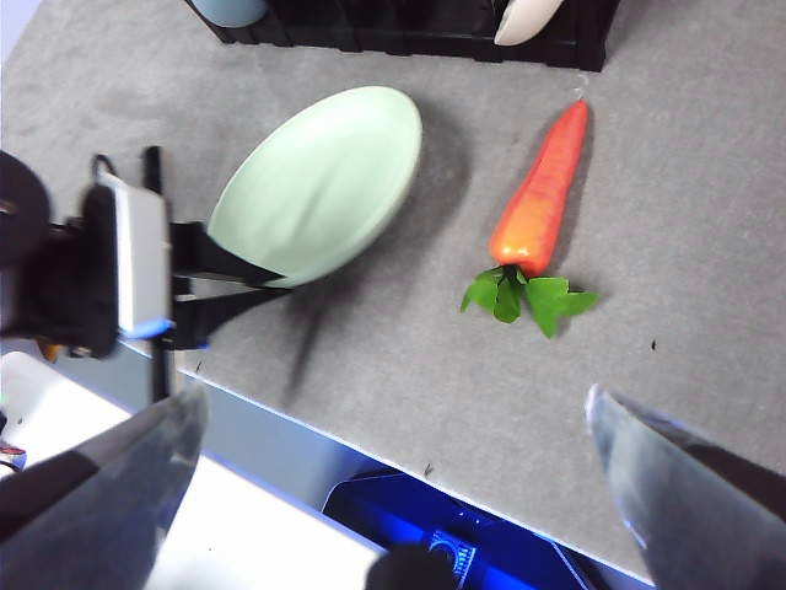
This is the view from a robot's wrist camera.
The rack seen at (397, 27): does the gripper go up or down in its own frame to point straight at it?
Up

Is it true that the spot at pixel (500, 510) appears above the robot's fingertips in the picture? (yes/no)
No

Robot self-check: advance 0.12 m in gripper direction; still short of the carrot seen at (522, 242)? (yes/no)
Yes

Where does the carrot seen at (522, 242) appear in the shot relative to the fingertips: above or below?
Above

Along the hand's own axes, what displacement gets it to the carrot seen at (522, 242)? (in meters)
0.078 m right; 0.026 m down; 0.229 m forward

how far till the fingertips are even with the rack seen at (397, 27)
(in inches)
15.9 in

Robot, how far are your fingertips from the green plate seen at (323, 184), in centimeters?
37.5 cm

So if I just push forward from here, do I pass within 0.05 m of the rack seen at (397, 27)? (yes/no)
No

